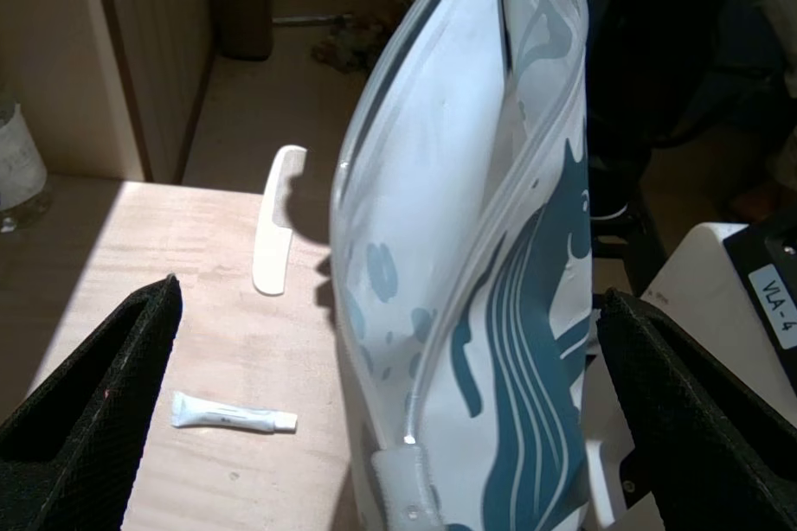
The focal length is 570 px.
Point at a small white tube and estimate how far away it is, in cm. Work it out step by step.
Location: (234, 417)
Edge pixels: (171, 408), (293, 432)
Size in the image = sqrt((293 - 171)^2 + (432 - 408)^2) = 124 px
True size ≈ 7.1 cm
Distance = focal length * true size / size in the image = 570 * 7.1 / 124 = 32.6 cm
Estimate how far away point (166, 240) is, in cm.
41.0
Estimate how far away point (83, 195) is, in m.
0.430
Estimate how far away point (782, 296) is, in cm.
23.2
